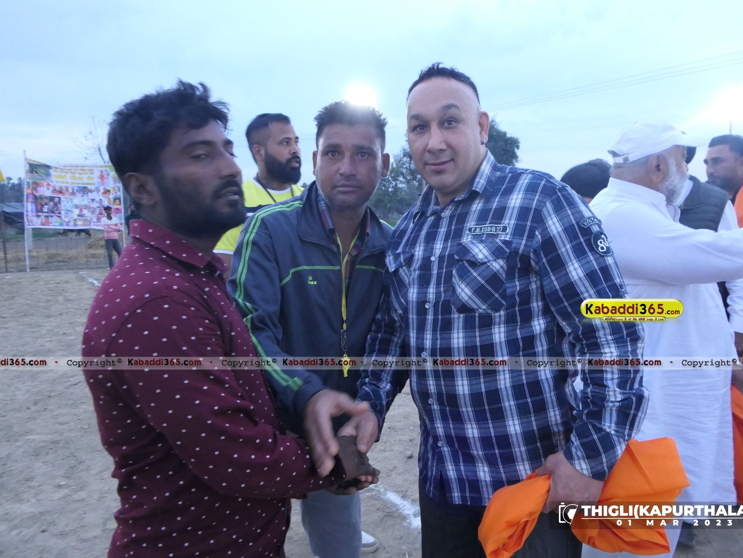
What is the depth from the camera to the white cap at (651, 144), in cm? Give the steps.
Edge pixels: (613, 159), (704, 138)
Actual size parallel to the image plane ~ 26.8 cm
Size in pixels = sqrt((704 - 613)**2 + (159 - 138)**2) = 93 px
Focal length ~ 560 px
Distance = focal length * actual size / size in pixels = 560 * 26.8 / 93 = 161.4 cm
